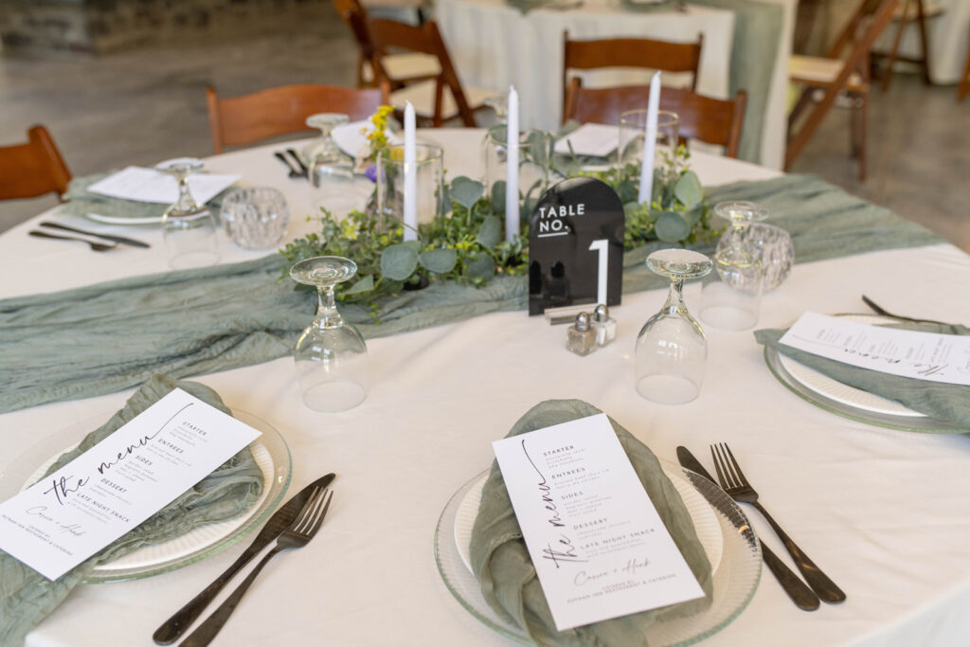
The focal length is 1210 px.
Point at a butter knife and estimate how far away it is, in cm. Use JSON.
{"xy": [770, 559], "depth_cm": 104.6}
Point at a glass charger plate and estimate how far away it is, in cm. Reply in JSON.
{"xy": [852, 396], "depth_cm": 123.8}
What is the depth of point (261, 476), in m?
1.112
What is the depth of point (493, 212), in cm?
152.0
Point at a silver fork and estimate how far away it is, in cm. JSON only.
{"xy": [750, 496], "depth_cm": 111.2}
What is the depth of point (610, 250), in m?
1.412
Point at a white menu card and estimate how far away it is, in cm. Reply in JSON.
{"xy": [591, 524], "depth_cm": 103.6}
